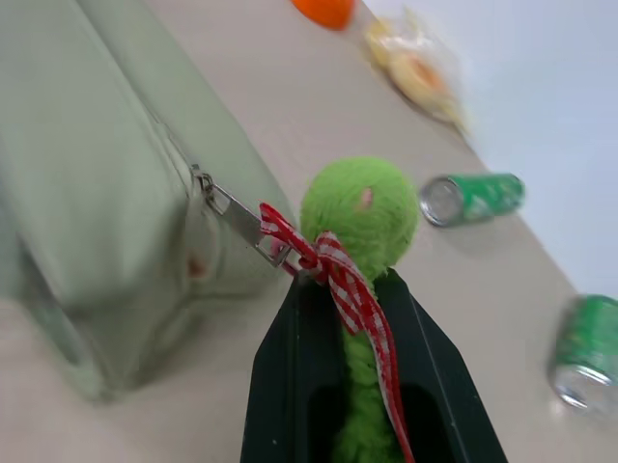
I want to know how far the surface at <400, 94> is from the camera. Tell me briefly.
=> 55.9 centimetres.
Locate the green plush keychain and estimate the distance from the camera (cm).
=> <358, 217>, 7.7 centimetres
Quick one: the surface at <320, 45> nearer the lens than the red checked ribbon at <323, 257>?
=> no
